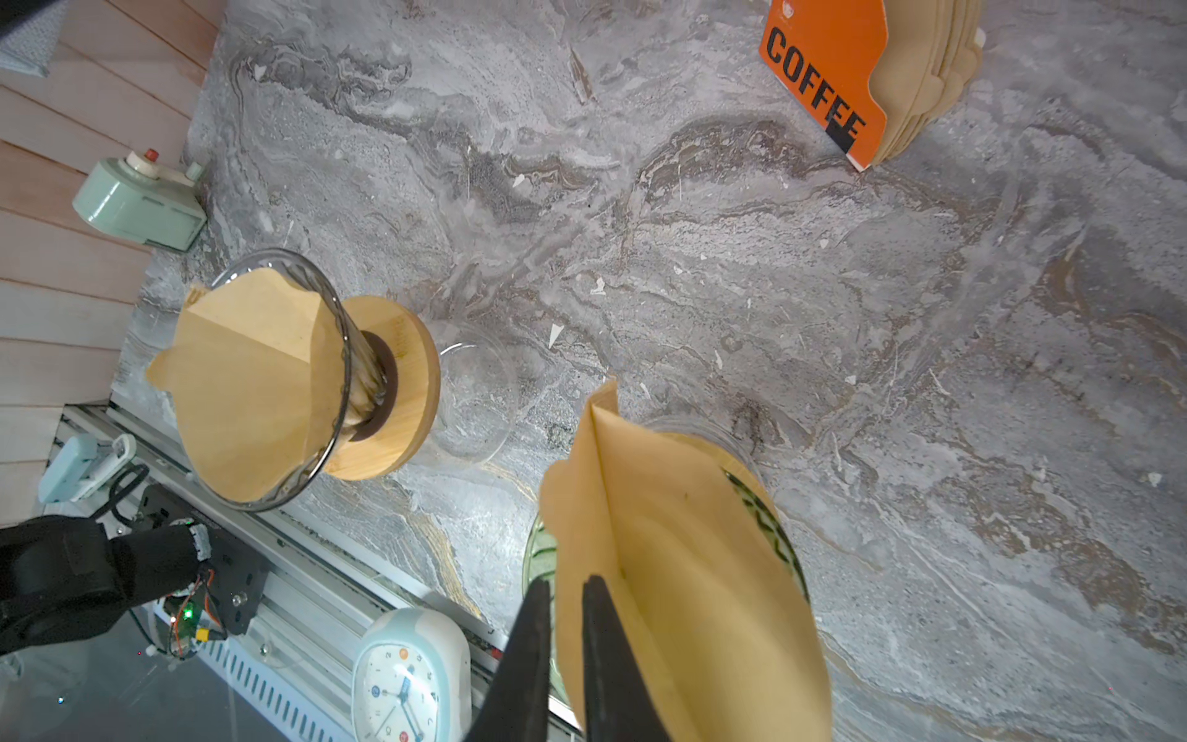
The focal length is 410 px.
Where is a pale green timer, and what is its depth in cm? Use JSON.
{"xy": [133, 199], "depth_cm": 42.7}
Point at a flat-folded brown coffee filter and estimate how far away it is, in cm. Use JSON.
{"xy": [249, 372], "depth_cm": 18.0}
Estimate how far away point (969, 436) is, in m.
0.243
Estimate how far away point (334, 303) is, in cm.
17.3
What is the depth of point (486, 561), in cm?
33.2
